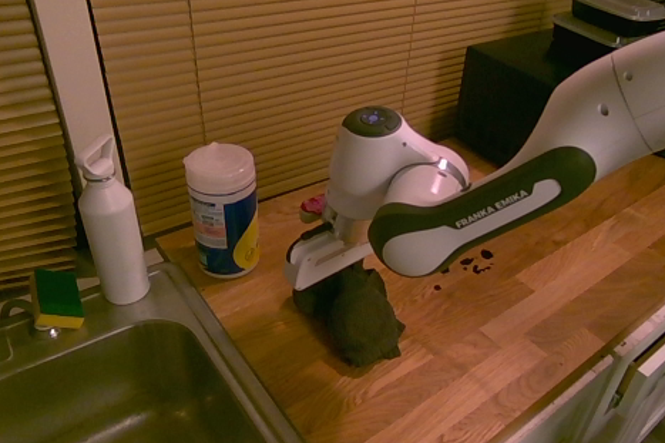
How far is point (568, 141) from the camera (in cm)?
54.9
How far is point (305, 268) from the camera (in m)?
0.757
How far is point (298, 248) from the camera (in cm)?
74.3
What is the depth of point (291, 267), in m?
0.768
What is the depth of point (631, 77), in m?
0.532
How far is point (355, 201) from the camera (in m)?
0.715
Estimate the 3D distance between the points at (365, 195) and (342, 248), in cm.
12.1
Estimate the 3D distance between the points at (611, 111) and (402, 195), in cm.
23.5
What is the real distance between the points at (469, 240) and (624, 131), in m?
0.188
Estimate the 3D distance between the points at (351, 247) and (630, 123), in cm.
41.1
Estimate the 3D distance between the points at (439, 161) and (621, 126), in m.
0.216
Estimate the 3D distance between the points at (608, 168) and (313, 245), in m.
0.375
